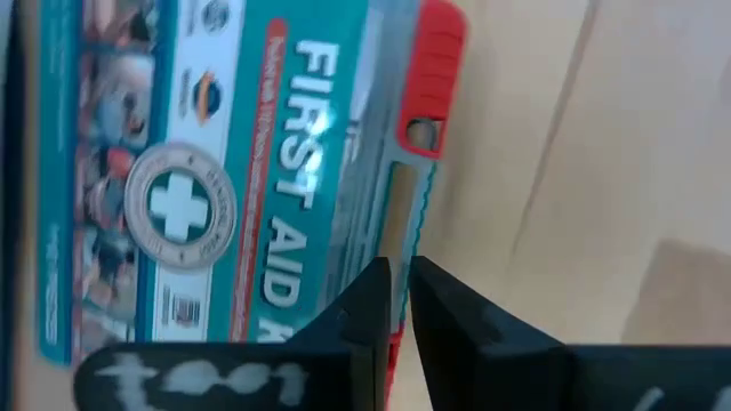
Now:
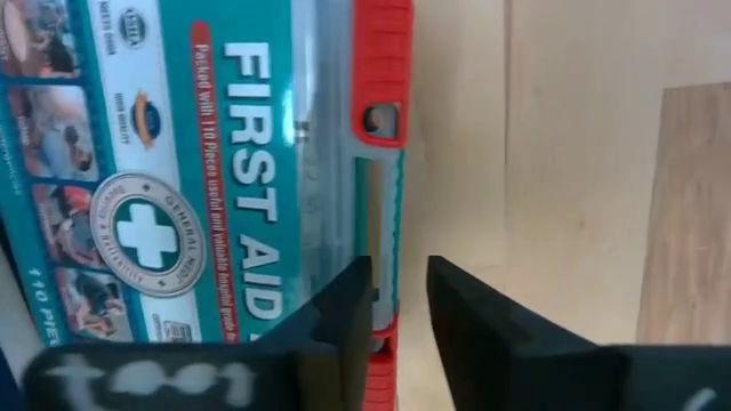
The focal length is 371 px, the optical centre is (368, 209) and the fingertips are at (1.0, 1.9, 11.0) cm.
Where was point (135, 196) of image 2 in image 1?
[177, 168]
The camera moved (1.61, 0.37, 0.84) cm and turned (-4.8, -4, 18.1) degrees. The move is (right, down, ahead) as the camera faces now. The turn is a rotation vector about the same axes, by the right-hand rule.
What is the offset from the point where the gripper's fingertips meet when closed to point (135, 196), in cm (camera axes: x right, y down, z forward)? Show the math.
In image 1: (177, 168)
Lens distortion: small
Corrected for the turn = (177, 168) rotated by (4.8, 4, -18.1) degrees = (199, 195)
Shift in x = 199 - 135 = 64 px
Pixels from centre = 199 - 368 = -169 px
Depth = (focal length * move right - pixels from centre * move ahead) / shift = (371 * 1.61 - (-169) * 0.84) / 64 = (597.31 - (-141.96)) / 64 = 739.27 / 64 = 11.6 cm
Right of the camera = (x - centre x) * depth / focal length = (135 - 368) * 11.6 / 371 = -7.3 cm
Down from the camera = (y - centre y) * depth / focal length = (196 - 209) * 11.6 / 371 = -0.4 cm
Offset = (right, down, depth) - fingertips = (-7.3, -0.4, 11.6) - (1.0, 1.9, 11.0) = (-8.3, -2.3, 0.6) cm
Between the fingers? no
